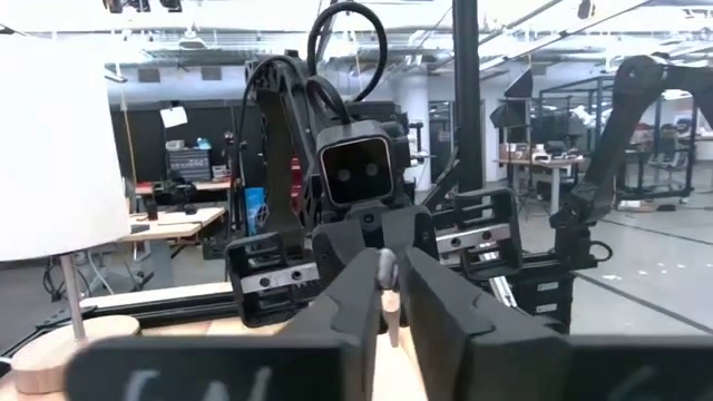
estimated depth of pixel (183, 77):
428.4 centimeters
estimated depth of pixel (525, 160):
451.5 centimeters
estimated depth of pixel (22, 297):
280.2 centimeters
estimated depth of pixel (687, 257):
298.6 centimeters
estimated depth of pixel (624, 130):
67.8 centimeters
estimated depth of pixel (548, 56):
448.2 centimeters
